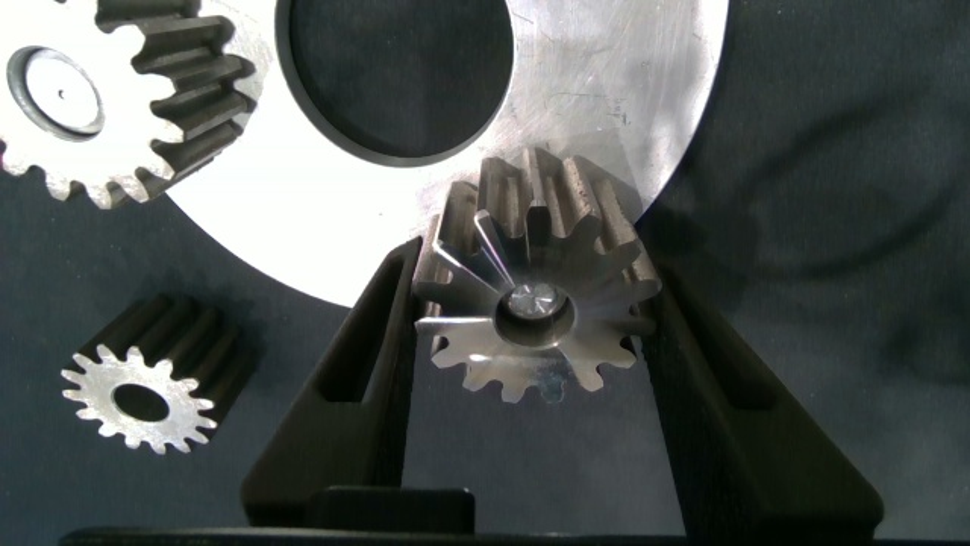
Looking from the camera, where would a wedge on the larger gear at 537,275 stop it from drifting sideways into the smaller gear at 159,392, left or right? left
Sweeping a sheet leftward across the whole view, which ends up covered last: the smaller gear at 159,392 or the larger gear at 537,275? the smaller gear
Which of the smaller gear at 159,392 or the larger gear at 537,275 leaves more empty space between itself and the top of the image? the smaller gear
